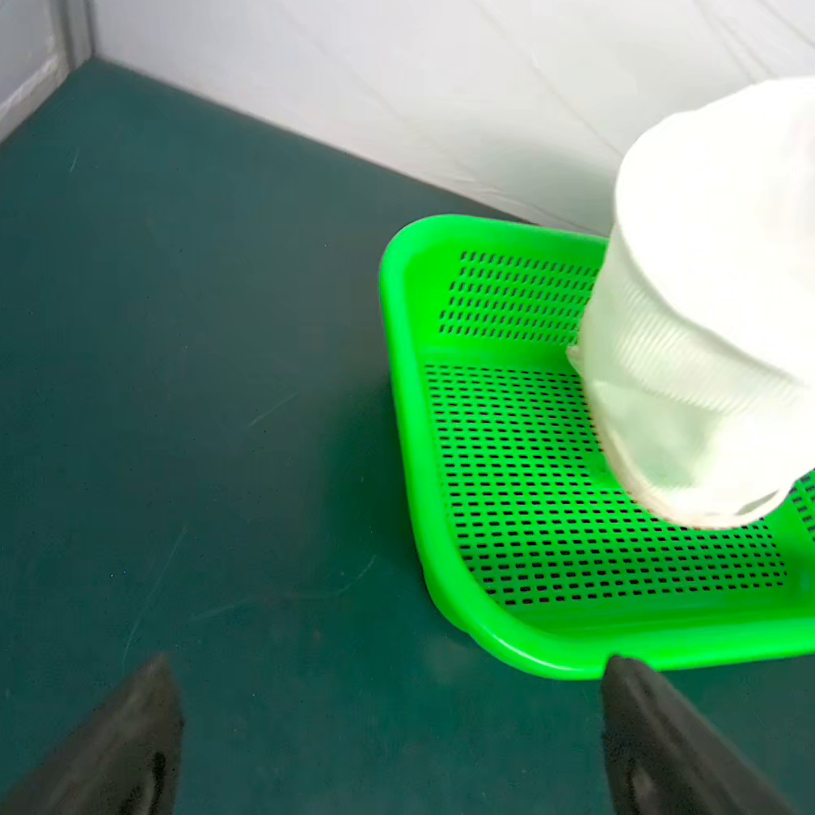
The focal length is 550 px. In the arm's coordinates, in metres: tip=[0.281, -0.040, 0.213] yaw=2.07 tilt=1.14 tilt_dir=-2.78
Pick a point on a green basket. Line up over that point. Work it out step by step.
Green basket: at (561, 574)
Where the gripper would land: (267, 775)
Error right in the image ≈ 0.168 m
Error up in the image ≈ 0.100 m
Image right, in the arm's axes = (cos(yaw), sin(yaw)) = (cos(2.07), sin(2.07)) = (-0.479, 0.878)
Image up, in the arm's axes = (-sin(yaw), cos(yaw)) = (-0.878, -0.479)
Move = error right · image right + error up · image up = 0.168 · (-0.479, 0.878) + 0.100 · (-0.878, -0.479) = (-0.168, 0.100) m
New position = tip + move = (0.281, -0.040) + (-0.168, 0.100) = (0.113, 0.060) m
Distance to move = √((-0.168)² + 0.100²) = 0.196 m
Already lined up (within 0.02 m)? 0.196 ≥ 0.02, so no
